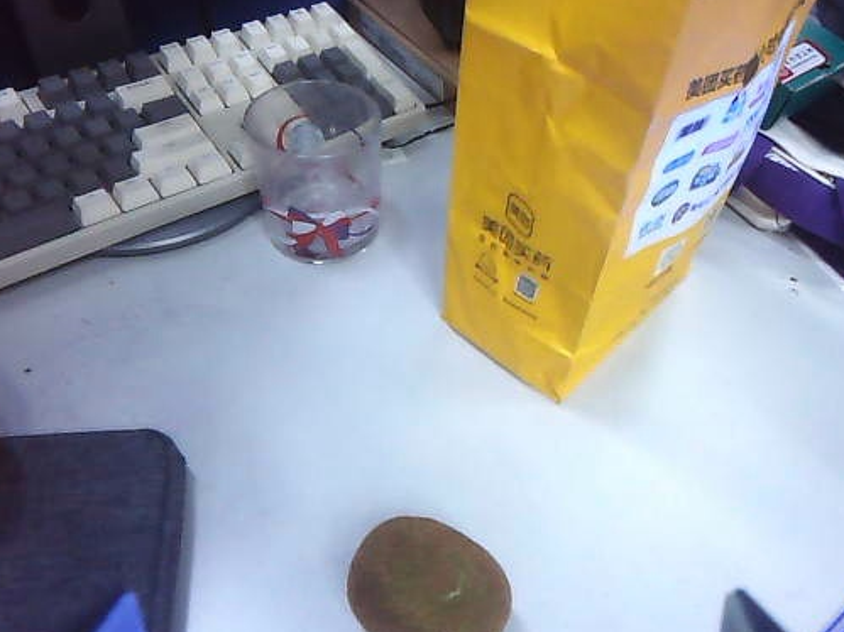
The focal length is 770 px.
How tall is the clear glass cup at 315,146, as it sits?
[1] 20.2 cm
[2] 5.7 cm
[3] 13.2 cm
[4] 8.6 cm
[4]
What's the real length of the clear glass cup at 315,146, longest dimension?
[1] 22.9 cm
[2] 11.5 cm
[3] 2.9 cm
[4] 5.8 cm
[2]
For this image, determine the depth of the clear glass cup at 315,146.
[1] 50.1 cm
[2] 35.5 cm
[1]
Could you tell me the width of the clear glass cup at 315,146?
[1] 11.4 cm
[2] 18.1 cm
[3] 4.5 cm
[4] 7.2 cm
[4]
